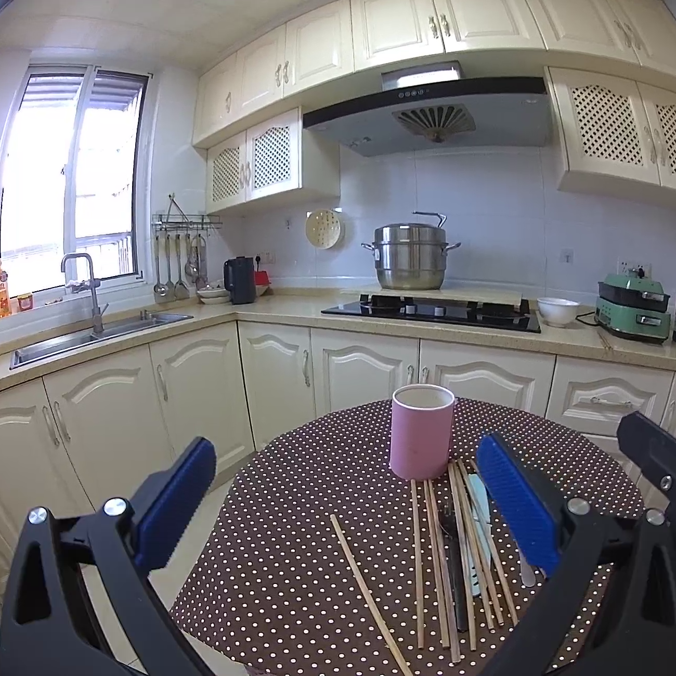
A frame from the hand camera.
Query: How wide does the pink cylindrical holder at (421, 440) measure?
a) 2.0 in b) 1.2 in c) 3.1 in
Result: c
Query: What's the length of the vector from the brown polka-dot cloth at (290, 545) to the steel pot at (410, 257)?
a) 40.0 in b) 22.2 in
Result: a
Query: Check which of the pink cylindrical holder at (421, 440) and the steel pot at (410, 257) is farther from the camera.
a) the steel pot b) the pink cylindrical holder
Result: a
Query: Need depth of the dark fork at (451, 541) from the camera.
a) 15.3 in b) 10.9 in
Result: b
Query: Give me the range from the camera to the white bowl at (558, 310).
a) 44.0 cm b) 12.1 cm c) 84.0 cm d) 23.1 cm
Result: c
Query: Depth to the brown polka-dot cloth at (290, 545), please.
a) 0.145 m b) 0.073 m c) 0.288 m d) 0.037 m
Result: c
